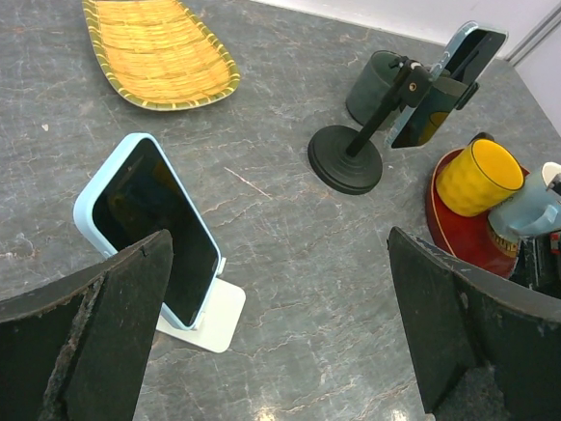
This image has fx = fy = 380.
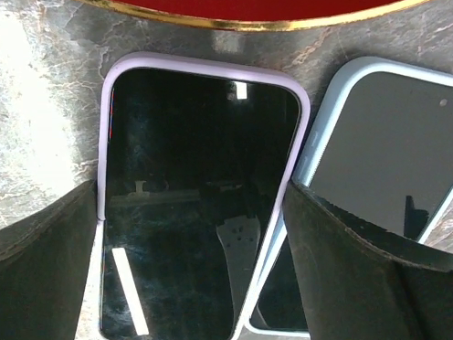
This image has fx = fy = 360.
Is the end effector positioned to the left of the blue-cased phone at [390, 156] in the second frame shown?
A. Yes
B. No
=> A. Yes
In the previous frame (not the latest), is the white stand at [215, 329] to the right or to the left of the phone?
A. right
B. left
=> B. left
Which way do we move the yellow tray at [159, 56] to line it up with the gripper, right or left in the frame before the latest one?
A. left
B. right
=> B. right
